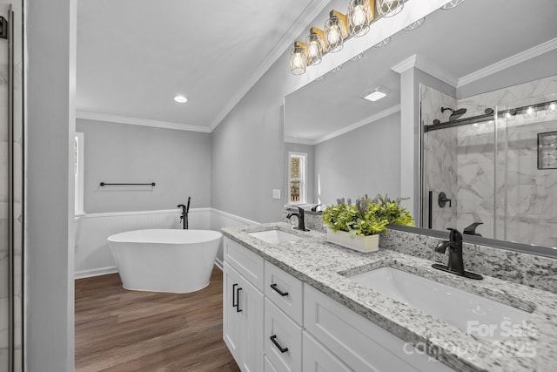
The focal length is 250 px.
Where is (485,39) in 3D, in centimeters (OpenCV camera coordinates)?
(80, -56, 95)

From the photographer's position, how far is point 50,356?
81 centimetres

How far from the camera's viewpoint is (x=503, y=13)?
908mm

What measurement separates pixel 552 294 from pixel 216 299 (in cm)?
263

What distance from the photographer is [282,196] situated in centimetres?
212

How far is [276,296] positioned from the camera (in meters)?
1.09

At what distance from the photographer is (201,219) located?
4172 mm

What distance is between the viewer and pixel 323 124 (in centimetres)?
172

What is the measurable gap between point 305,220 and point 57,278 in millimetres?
1416

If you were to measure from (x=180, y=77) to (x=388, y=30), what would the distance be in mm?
2032

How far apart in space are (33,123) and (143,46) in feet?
5.24

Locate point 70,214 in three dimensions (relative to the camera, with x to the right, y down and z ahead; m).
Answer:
(-0.70, 0.10, 0.83)

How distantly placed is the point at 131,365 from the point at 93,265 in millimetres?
2318

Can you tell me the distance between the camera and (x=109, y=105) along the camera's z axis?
3.18 meters

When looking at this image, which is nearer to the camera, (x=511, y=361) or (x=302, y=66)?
(x=511, y=361)

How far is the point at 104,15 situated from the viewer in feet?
5.48

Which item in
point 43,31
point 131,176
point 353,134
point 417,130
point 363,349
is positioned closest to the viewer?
point 363,349

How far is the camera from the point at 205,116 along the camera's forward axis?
3682mm

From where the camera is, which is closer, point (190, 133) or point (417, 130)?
point (417, 130)

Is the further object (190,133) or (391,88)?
(190,133)

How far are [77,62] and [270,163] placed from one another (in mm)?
1928

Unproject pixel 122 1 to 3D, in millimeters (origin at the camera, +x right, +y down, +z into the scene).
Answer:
(-985, -1163, 1562)

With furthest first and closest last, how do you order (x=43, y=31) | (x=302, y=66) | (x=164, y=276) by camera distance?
(x=164, y=276) > (x=302, y=66) > (x=43, y=31)
